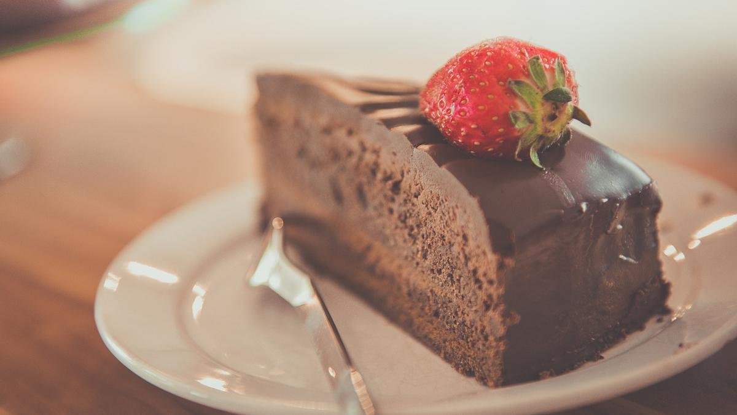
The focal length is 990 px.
For the strawberry at (503,99), is its width over 2.5 inches? -> No
What width must the gripper clear to close on the strawberry green calyx in inches? -> Roughly 0.9 inches
How far back from the lens is the strawberry at (503,99) in inches? -> Roughly 8.4 inches
